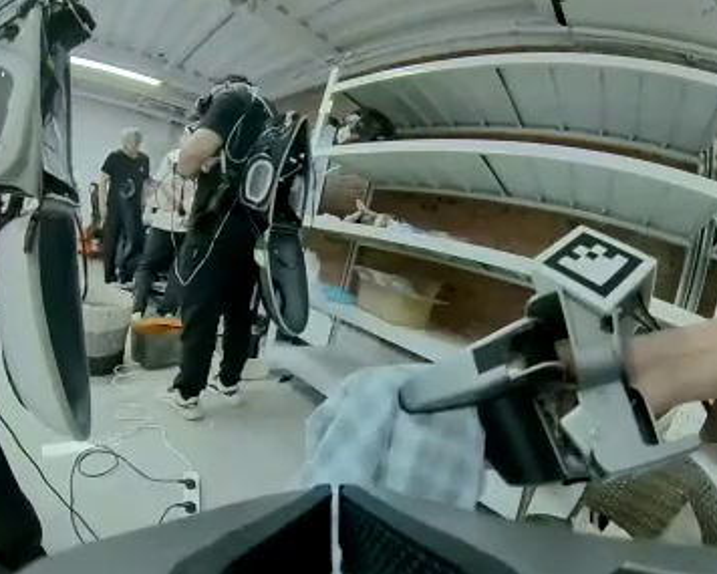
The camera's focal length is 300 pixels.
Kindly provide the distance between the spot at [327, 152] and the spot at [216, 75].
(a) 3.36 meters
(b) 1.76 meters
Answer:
(a)
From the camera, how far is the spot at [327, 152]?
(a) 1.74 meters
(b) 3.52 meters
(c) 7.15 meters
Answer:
(a)
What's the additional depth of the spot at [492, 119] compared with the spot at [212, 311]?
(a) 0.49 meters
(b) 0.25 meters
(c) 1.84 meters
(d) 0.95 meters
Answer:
(a)
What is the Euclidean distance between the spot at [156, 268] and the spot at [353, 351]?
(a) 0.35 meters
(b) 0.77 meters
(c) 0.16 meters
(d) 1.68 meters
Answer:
(d)
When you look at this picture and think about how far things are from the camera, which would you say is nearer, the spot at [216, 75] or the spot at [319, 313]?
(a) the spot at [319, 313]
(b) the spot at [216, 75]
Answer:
(a)
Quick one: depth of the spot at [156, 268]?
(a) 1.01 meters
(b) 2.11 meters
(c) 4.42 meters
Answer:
(b)
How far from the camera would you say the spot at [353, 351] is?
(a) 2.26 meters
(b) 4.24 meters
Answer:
(a)
